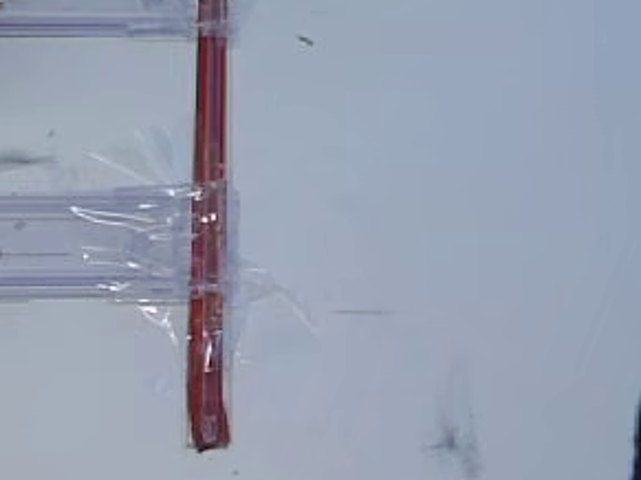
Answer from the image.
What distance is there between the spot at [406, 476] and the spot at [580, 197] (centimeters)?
about 11.4 centimeters

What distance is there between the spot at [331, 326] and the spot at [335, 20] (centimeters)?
about 12.7 centimeters

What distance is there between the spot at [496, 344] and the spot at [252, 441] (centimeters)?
about 7.9 centimeters

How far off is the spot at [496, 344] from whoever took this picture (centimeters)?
about 32.7 centimeters

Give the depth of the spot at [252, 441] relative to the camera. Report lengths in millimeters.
about 305 millimeters

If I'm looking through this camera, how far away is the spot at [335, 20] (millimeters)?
about 395 millimeters

